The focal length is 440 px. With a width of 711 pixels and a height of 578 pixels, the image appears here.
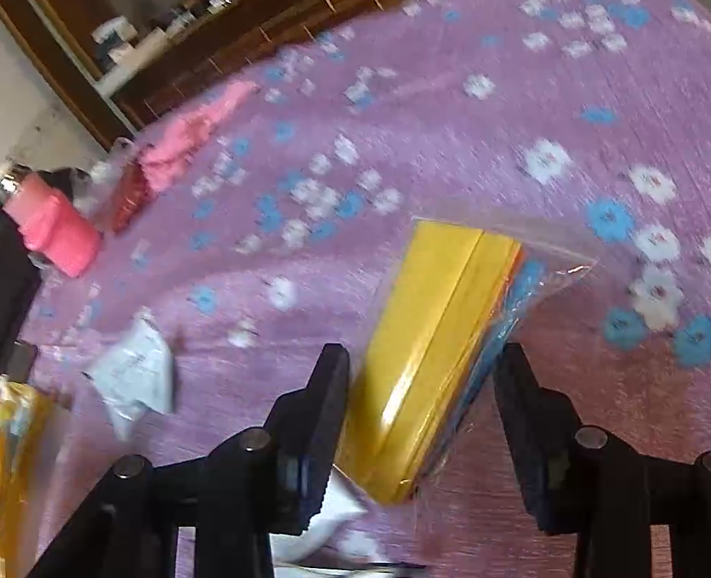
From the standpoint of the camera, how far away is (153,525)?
0.215 ft

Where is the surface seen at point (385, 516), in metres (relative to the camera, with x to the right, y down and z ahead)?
(0.009, 0.093, 0.160)

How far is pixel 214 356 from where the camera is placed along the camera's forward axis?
0.27m

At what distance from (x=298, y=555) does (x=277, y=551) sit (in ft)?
0.04

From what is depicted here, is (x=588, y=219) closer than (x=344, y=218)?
Yes

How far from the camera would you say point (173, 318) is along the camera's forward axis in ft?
1.04

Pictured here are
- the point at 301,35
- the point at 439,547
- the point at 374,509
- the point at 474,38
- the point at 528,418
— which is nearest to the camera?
the point at 528,418

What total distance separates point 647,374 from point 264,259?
0.25 m

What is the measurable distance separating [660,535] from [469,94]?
0.967ft

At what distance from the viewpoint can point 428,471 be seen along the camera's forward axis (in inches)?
4.25

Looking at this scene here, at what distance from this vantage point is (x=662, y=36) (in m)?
0.21

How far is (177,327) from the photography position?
30.7 centimetres

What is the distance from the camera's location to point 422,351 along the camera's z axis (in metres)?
0.11

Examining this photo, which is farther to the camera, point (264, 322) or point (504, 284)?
point (264, 322)

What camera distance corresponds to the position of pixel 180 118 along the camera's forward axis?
1.616 feet

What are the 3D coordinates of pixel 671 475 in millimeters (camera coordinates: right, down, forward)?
(58, 39, 62)

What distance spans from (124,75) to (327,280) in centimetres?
137.2
